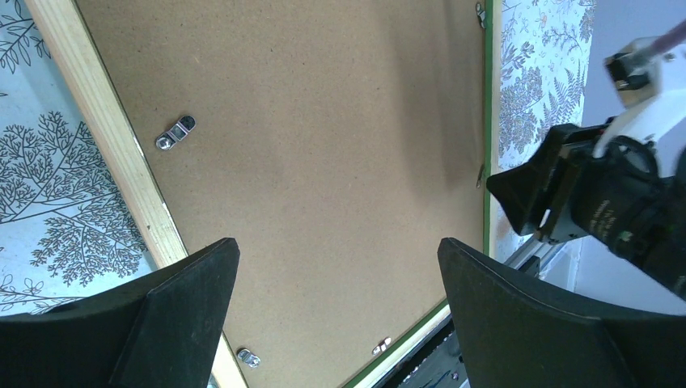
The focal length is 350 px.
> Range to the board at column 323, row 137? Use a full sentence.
The camera sees the board at column 323, row 137 at a depth of 10 inches.
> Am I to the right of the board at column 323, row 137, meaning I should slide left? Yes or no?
Yes
